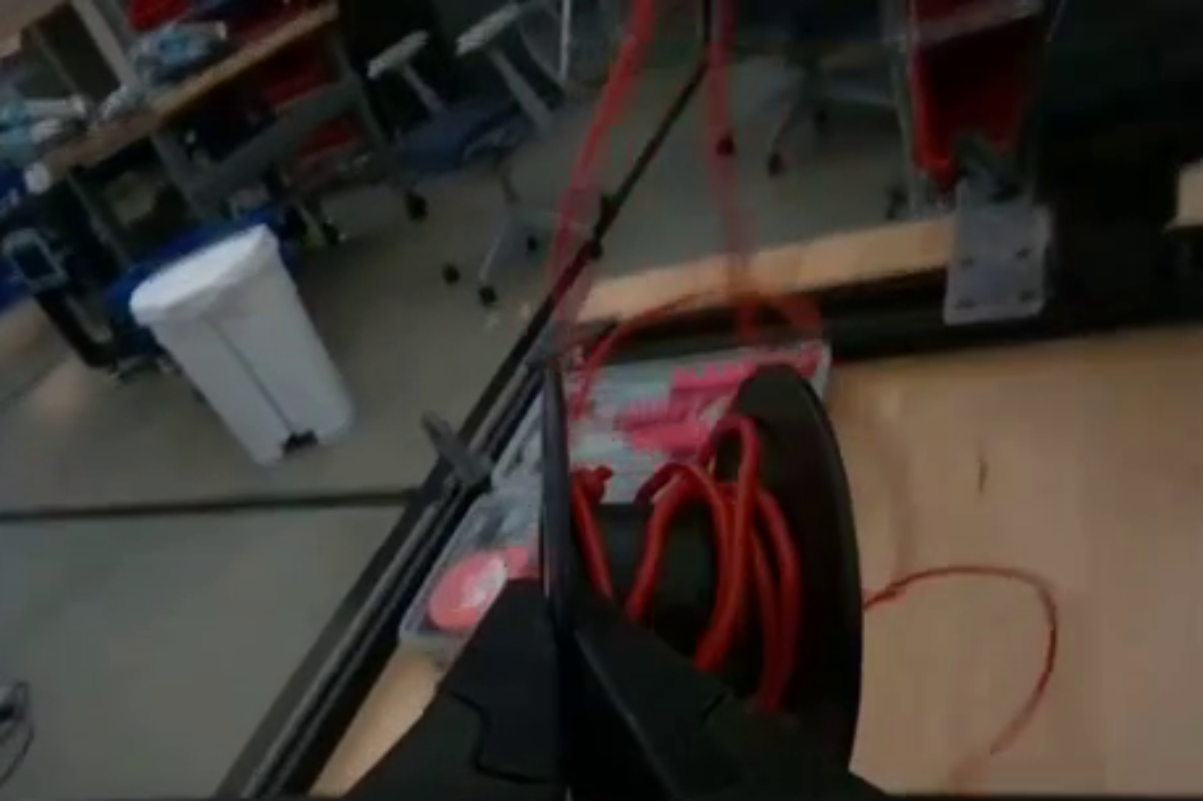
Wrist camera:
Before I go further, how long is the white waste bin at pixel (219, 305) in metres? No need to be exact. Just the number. 0.6
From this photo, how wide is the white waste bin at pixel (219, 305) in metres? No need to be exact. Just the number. 0.4
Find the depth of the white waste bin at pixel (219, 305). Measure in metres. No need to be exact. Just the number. 2.3
